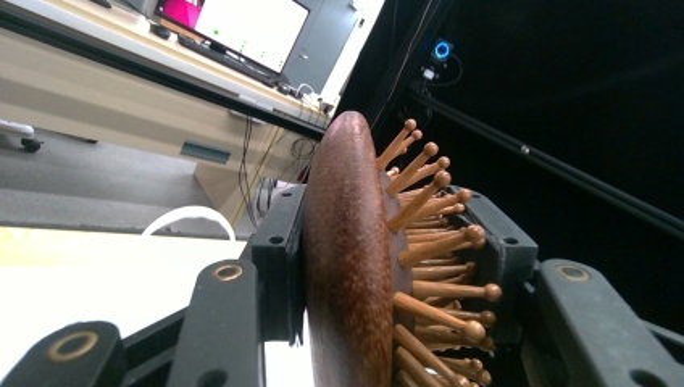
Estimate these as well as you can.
The point at <179, 108> sits 136 cm from the camera.
Looking through the camera, the point at <589, 191> is about 104 cm away.
Depth-wise, of the point at <142, 221> and the point at <533, 73>, the nearer is the point at <533, 73>.
Relative to the camera, the point at <333, 278> sits at a depth of 7 cm.
Seen from the camera, the point at <346, 84> lies at a depth of 143 cm.
